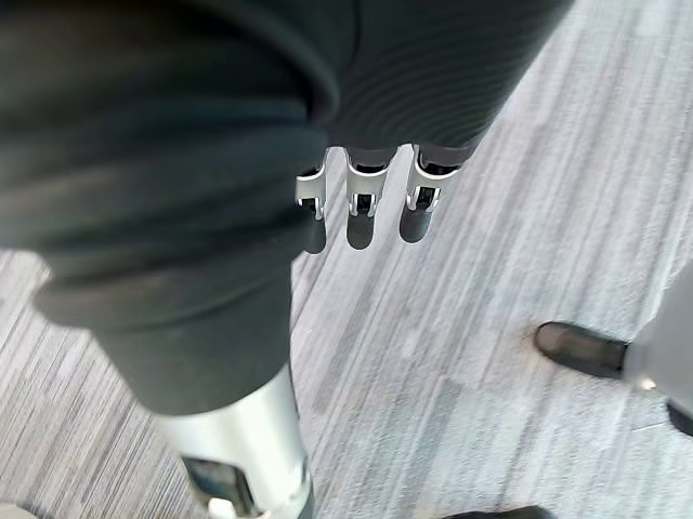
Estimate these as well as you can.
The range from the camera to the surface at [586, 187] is 531 mm.
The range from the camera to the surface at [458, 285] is 555 mm.
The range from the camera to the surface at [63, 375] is 816 mm.
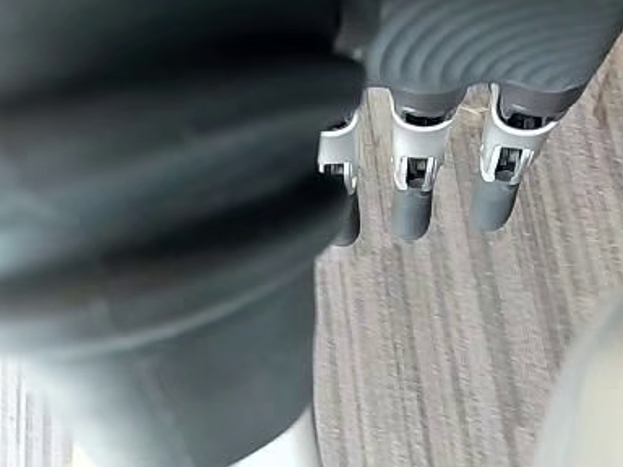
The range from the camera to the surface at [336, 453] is 633 mm.
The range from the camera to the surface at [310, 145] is 63 mm.
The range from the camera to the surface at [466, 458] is 531 mm.
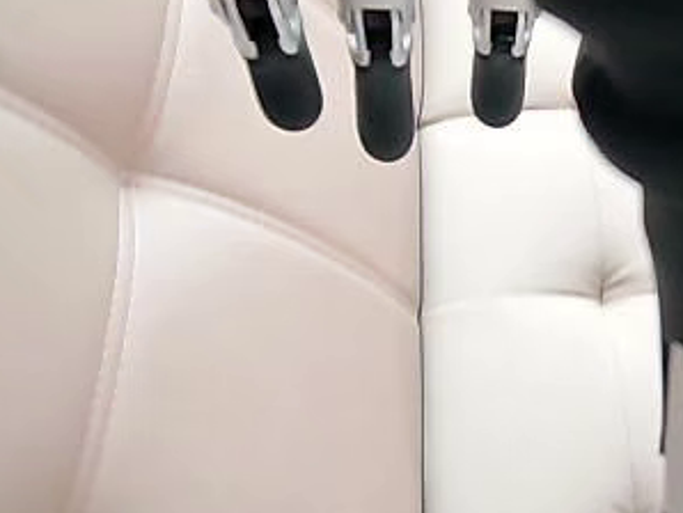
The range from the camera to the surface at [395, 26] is 146 mm.
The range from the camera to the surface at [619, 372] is 530 mm.
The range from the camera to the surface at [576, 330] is 555 mm.
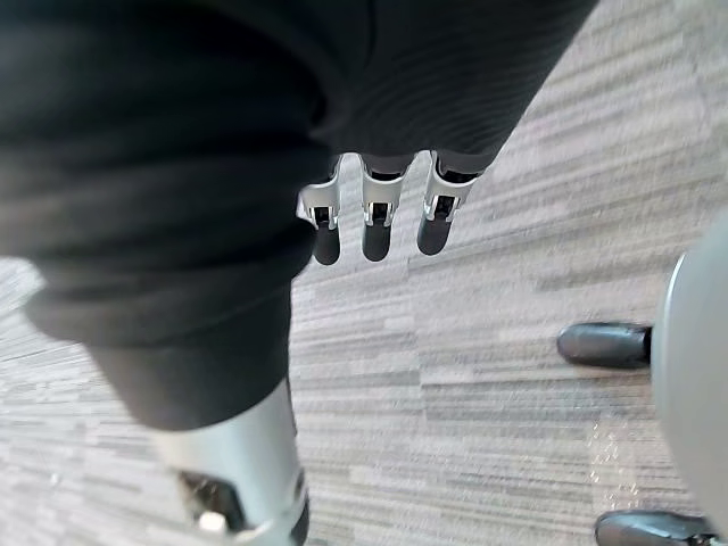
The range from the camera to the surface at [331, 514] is 722 mm.
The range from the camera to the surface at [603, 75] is 532 mm.
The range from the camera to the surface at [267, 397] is 62 mm.
